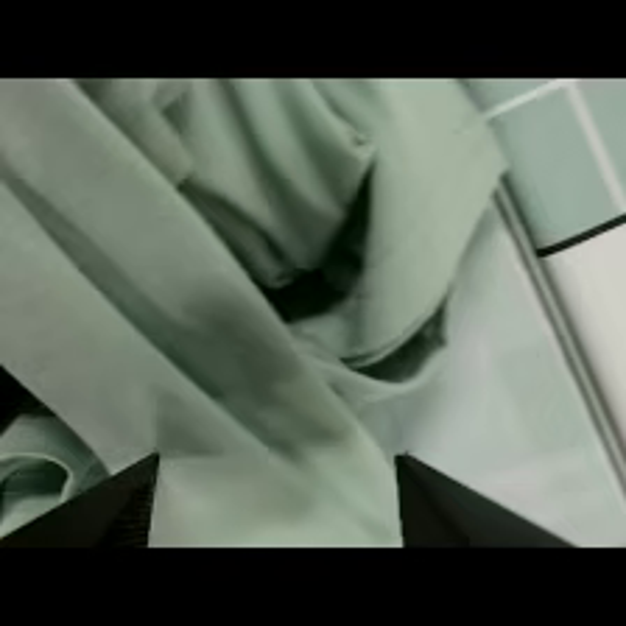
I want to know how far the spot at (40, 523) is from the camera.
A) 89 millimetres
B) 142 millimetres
B)

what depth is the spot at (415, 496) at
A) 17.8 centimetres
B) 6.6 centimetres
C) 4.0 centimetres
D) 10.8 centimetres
A)

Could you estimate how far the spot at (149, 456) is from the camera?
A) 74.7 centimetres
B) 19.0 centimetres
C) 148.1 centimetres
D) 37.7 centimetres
B)

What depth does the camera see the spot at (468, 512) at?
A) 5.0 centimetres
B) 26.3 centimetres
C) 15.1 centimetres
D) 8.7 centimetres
C)

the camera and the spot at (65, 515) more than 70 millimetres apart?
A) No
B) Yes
B)

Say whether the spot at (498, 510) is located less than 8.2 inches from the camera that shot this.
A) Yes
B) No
A)

